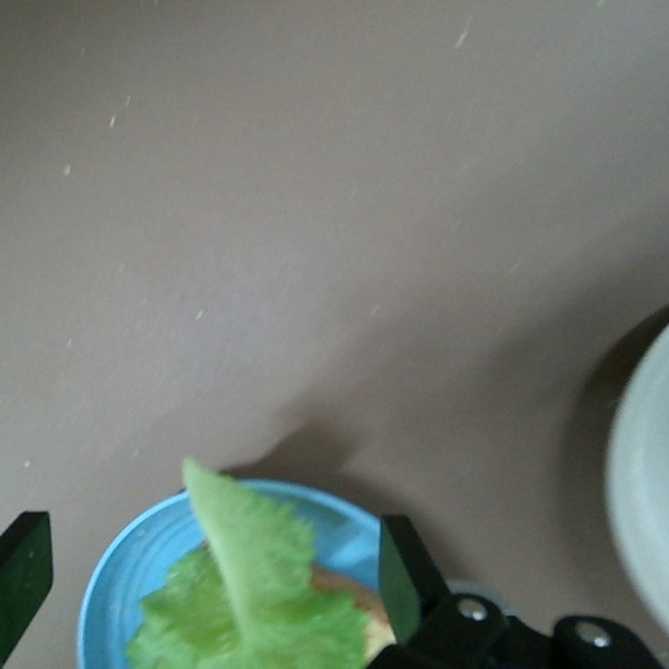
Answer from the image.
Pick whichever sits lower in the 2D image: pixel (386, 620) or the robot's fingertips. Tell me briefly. Pixel (386, 620) is lower in the 2D image.
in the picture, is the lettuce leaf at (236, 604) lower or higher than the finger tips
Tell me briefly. The lettuce leaf at (236, 604) is lower in the picture.
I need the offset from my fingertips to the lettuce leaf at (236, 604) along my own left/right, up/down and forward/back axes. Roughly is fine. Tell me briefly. 0 centimetres right, 8 centimetres down and 8 centimetres forward in the hand's frame.
